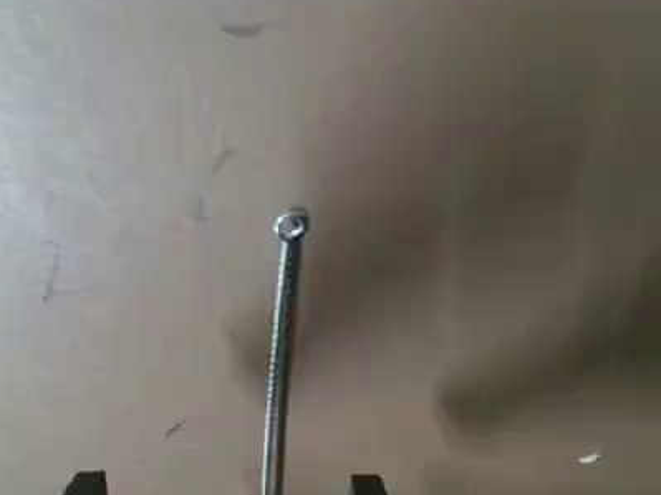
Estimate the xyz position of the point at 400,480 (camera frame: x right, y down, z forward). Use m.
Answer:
(0.019, 0.066, 0.182)

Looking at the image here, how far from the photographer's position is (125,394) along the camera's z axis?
0.18 m

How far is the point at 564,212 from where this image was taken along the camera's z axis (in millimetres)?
133

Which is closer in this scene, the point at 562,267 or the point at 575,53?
the point at 575,53

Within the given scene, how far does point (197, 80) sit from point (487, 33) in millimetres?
55

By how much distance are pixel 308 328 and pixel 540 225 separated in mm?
58

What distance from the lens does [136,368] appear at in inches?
6.84

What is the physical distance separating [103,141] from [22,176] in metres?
0.03

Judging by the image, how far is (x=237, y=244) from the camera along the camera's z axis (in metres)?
0.15

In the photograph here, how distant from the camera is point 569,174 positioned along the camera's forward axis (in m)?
0.13

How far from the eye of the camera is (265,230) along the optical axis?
145mm

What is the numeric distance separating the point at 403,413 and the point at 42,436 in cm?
11.6

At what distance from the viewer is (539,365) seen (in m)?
0.15

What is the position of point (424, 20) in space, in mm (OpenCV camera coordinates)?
(16, -40, 117)

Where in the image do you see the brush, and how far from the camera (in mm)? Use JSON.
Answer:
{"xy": [280, 371], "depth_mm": 166}

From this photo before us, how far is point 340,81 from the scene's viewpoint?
0.12m

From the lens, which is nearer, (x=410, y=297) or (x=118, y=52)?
(x=118, y=52)
